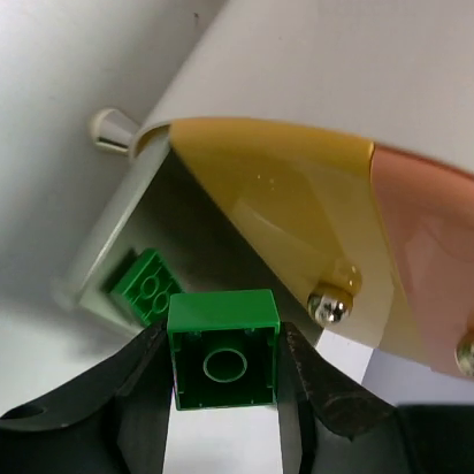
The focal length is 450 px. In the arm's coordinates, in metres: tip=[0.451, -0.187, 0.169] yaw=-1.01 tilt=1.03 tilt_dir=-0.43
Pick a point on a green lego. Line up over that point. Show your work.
Green lego: at (223, 351)
Spot straight below the gripper: (226, 330)
Gap right in the picture ≈ -0.015 m
Gap up in the picture ≈ 0.003 m
Picture right, in the arm's axes = (cos(yaw), sin(yaw)) = (cos(-1.01), sin(-1.01)) = (0.532, -0.847)
Picture up, in the arm's axes = (-sin(yaw), cos(yaw)) = (0.847, 0.532)
Move = gap right × picture right + gap up × picture up = -0.015 × (0.532, -0.847) + 0.003 × (0.847, 0.532) = (-0.005, 0.014) m
Target = tip + move = (0.451, -0.187) + (-0.005, 0.014) = (0.446, -0.173) m
Distance to move = √((-0.005)² + 0.014²) = 0.015 m
Lined up before the move (within 0.02 m)? 0.015 < 0.02, so yes
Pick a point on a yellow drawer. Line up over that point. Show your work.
Yellow drawer: at (287, 218)
Spot straight below the gripper: (226, 330)
Gap right in the picture ≈ 0.048 m
Gap up in the picture ≈ 0.027 m
Picture right, in the arm's axes = (cos(yaw), sin(yaw)) = (cos(-1.01), sin(-1.01)) = (0.532, -0.847)
Picture up, in the arm's axes = (-sin(yaw), cos(yaw)) = (0.847, 0.532)
Move = gap right × picture right + gap up × picture up = 0.048 × (0.532, -0.847) + 0.027 × (0.847, 0.532) = (0.048, -0.026) m
Target = tip + move = (0.451, -0.187) + (0.048, -0.026) = (0.499, -0.213) m
Distance to move = √(0.048² + (-0.026)²) = 0.055 m
Lined up before the move (within 0.02 m)? 0.055 ≥ 0.02, so no
